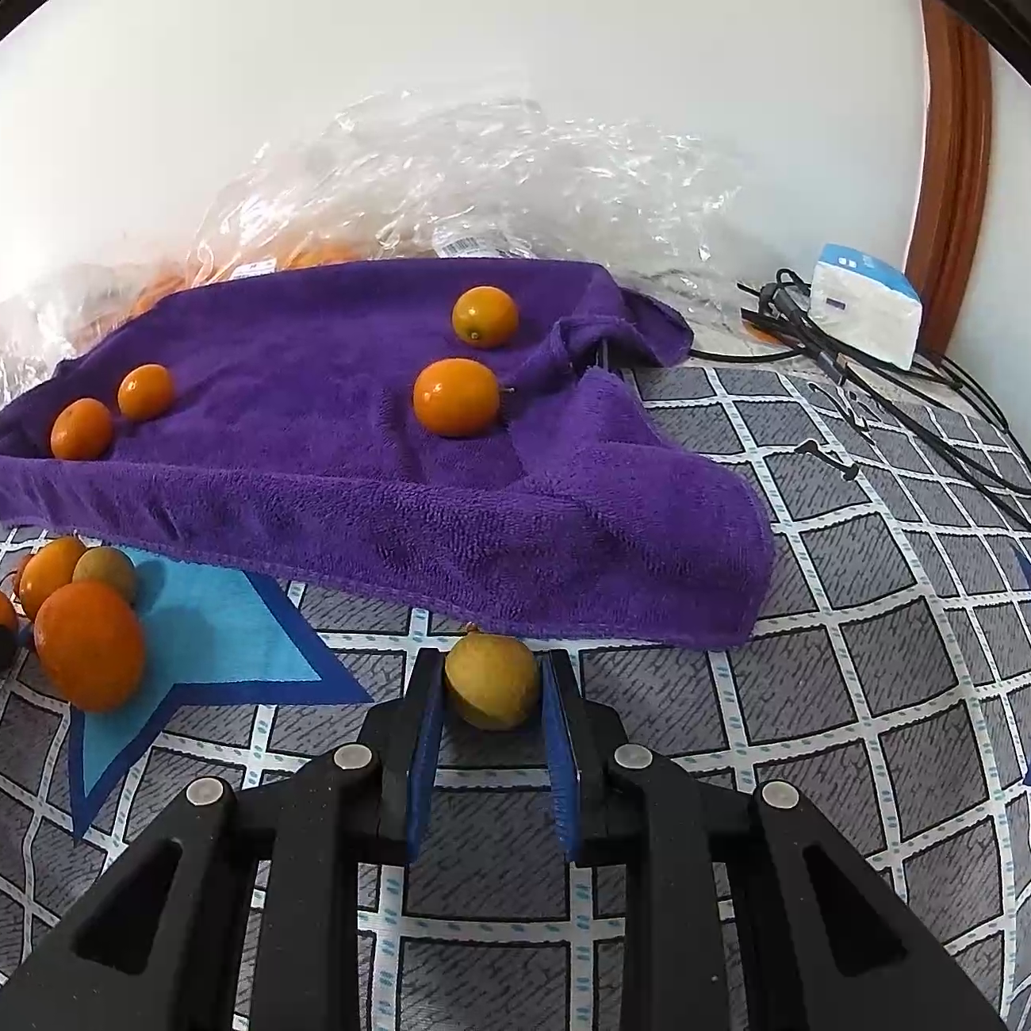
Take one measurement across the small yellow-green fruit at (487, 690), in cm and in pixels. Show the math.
Physical size ≈ 2.3 cm
Opposite edges: (476, 728), (504, 636)
Size in pixels = √((504 − 476)² + (728 − 636)²) = 96 px
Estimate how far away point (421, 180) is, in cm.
30.7
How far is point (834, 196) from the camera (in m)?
0.291
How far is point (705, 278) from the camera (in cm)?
29.8
